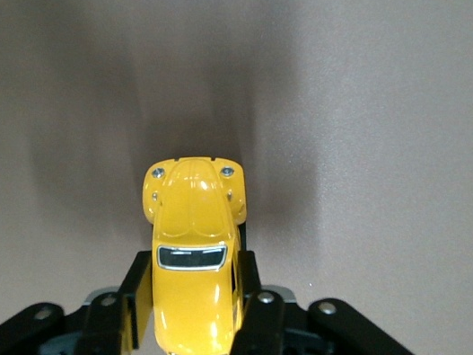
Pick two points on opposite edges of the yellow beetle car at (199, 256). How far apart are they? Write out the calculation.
Physical size ≈ 3.4 cm
Edge pixels: (153, 256), (237, 256)
Size in pixels = 237 - 153 = 84 px
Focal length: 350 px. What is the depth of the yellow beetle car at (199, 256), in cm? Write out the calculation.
Distance from the camera = focal length * physical size / size in pixels = 350 * 3.4 / 84 = 14.2 cm
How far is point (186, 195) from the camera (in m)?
0.143
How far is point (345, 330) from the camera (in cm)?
9.7
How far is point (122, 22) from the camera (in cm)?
15.9
